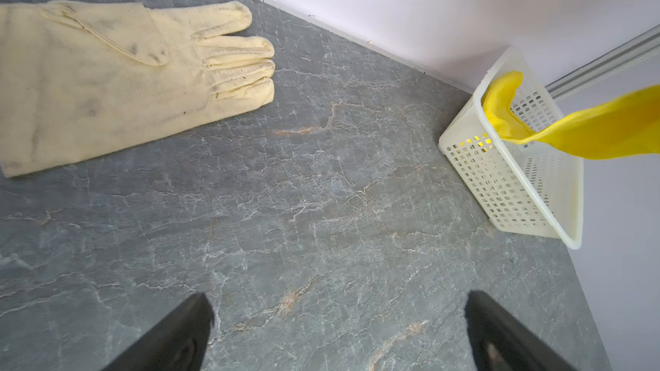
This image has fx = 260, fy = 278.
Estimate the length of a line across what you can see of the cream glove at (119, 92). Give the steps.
Actual span ≈ 13.7 cm
Edge pixels: (115, 4), (122, 148)
Apparent span = √((122 − 115)² + (148 − 4)²) = 144 px
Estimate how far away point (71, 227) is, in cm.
18.7
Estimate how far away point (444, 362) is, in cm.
31.0
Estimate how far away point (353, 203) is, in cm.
32.6
